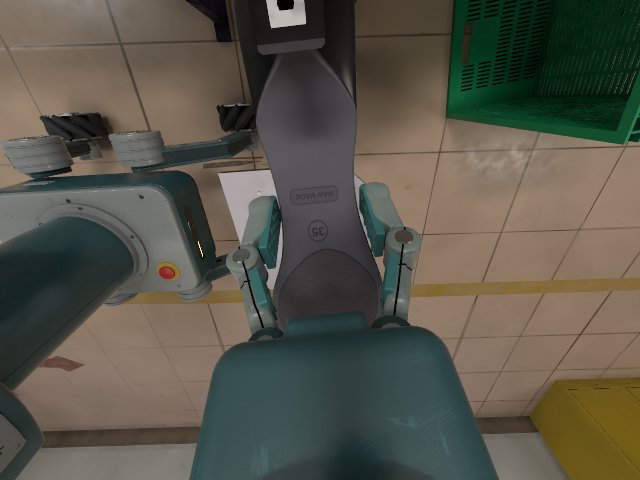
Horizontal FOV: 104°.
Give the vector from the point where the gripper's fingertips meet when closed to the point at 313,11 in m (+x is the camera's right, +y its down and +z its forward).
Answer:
(-0.001, -0.040, -0.063)

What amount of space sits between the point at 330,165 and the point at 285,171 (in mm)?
21

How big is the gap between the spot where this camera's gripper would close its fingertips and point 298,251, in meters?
0.021

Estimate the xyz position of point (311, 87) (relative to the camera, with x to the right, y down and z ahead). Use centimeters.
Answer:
(-0.3, -6.0, 9.8)

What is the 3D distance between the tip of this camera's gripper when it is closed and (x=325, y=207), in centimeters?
0.4

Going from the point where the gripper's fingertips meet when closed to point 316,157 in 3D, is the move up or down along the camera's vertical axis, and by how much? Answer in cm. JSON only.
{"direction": "up", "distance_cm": 2.5}

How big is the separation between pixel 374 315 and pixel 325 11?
135 mm

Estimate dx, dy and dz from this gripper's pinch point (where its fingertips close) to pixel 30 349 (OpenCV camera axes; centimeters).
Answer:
(-38.2, 15.7, 20.9)

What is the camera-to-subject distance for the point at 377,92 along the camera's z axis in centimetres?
78.7

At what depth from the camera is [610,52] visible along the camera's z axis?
22.29 inches

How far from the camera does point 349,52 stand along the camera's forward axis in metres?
0.095

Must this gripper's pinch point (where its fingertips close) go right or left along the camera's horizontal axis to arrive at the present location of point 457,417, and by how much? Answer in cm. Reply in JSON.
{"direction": "right", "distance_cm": 2.6}

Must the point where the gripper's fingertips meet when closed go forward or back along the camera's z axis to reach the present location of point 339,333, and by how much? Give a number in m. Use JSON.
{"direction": "back", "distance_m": 0.058}

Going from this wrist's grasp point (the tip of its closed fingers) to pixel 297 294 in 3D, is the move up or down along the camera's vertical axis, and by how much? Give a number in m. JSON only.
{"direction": "down", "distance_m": 0.041}

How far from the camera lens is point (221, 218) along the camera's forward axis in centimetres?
99.3

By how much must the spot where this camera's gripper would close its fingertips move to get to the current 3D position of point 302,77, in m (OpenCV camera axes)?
(-0.007, -0.049, -0.025)

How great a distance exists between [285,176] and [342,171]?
0.088ft

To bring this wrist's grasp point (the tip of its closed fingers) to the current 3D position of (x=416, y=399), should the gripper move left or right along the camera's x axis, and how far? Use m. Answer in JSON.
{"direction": "right", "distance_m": 0.019}

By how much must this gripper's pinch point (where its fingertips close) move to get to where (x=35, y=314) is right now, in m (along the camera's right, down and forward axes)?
(-0.385, 0.114, 0.217)

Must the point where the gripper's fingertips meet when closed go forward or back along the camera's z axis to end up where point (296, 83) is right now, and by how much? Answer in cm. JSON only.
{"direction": "back", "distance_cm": 2.3}
